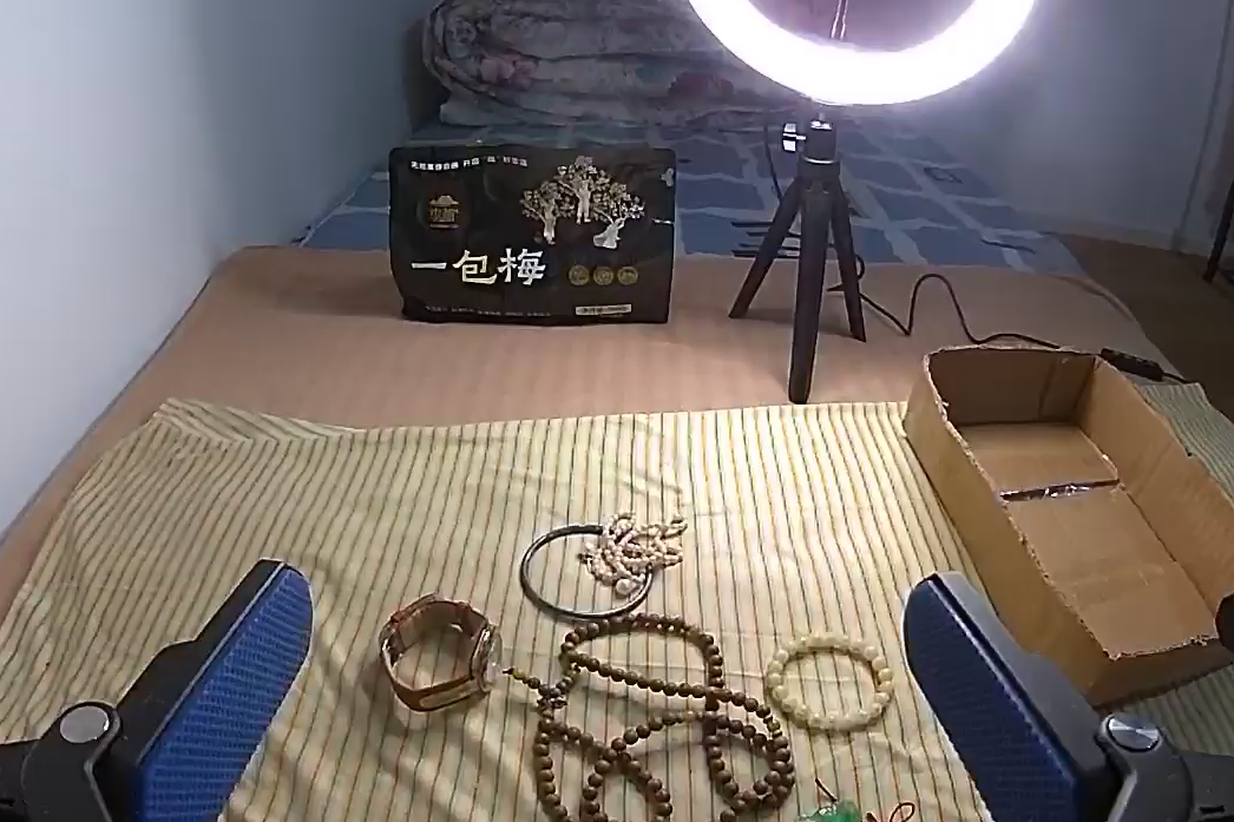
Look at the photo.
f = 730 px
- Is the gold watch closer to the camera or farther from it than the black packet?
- Closer
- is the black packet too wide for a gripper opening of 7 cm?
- Yes
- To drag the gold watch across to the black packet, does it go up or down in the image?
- Up
